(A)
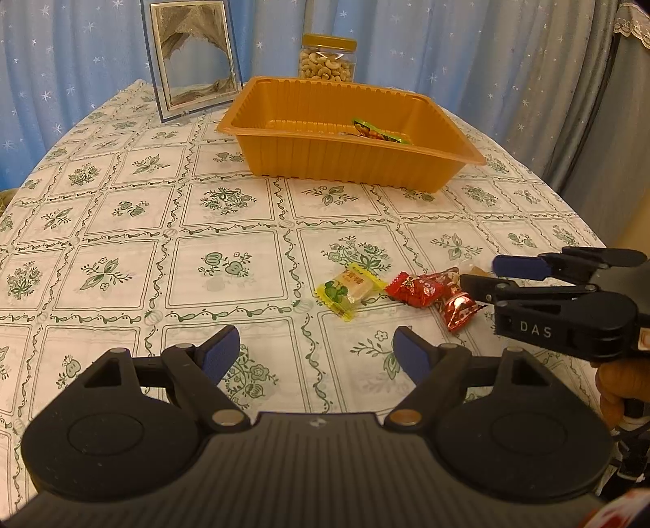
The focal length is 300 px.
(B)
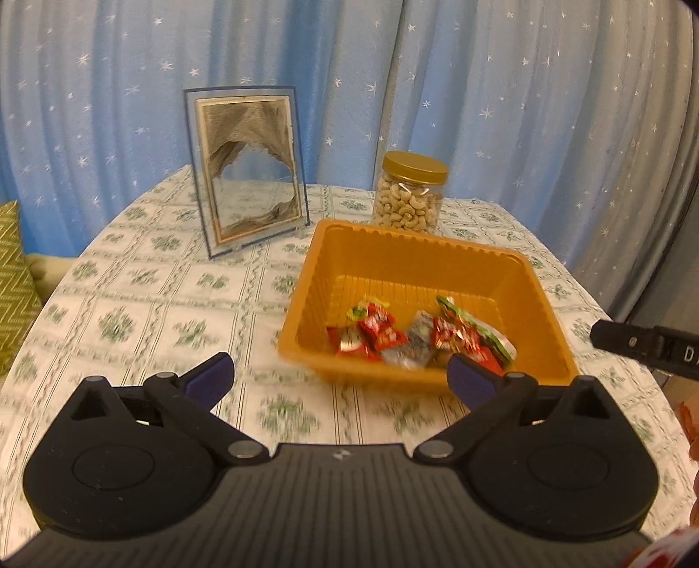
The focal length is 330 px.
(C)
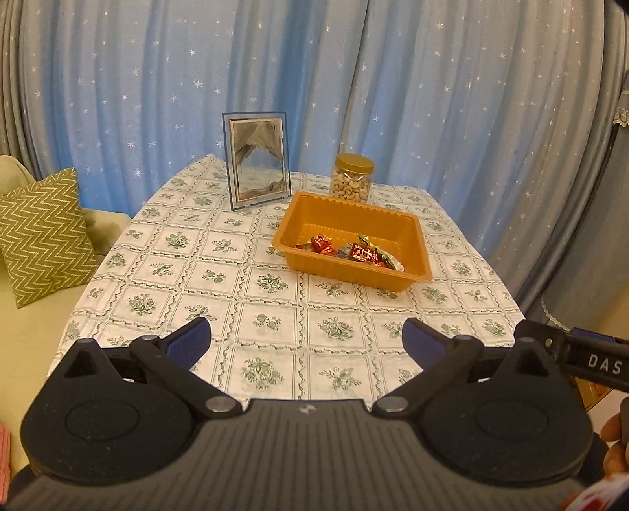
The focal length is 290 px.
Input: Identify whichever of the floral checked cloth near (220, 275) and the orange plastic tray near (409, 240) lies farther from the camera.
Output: orange plastic tray
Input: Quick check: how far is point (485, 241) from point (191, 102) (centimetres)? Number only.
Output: 123.5
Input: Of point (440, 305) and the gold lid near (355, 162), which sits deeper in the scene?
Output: gold lid near (355, 162)
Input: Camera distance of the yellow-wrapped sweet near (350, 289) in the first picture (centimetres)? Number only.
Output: 19.9
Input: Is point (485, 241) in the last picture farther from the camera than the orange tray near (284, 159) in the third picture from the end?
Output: yes
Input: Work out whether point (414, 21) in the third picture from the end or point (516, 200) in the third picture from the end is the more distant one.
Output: point (414, 21) in the third picture from the end
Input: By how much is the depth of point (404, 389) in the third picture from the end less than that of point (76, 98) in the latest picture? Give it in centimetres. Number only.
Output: 58.4
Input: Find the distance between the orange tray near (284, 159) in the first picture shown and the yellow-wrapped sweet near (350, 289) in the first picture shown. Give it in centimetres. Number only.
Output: 15.8
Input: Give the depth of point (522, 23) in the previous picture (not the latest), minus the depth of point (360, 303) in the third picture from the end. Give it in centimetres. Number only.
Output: 27.5
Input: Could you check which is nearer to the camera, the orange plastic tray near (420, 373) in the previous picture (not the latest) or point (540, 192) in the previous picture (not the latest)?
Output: orange plastic tray near (420, 373) in the previous picture (not the latest)
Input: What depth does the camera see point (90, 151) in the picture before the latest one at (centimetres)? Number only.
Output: 58.5
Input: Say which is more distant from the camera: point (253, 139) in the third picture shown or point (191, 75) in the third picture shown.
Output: point (191, 75) in the third picture shown
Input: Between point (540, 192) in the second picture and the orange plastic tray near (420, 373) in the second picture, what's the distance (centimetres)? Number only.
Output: 85.7
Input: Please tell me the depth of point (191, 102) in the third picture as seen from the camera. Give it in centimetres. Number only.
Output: 82.1
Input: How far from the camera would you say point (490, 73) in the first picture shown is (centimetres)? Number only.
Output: 73.2
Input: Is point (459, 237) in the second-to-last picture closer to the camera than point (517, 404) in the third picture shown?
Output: no
